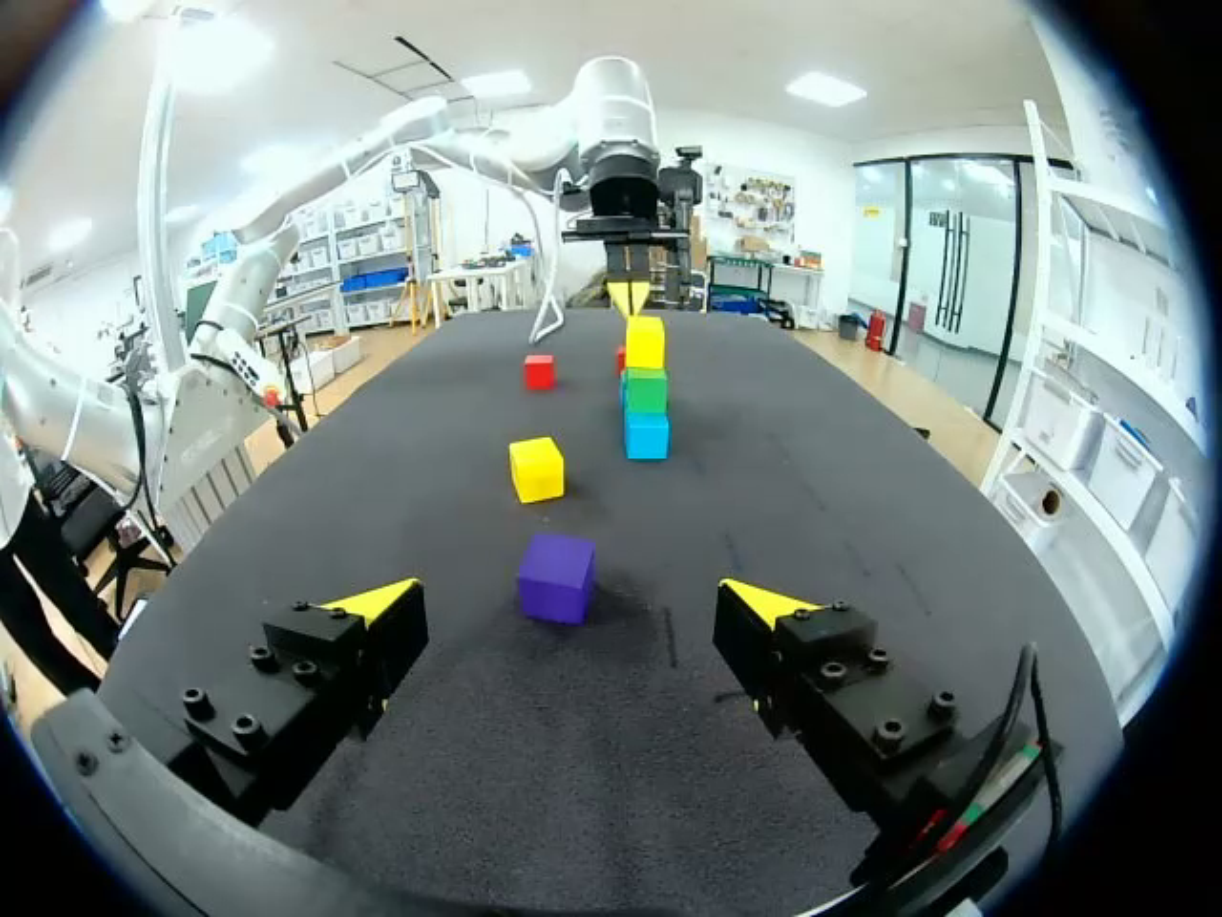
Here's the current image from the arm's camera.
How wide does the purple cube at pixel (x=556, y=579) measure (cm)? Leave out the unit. 3.2
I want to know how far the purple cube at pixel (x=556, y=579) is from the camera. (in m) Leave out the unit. 0.167
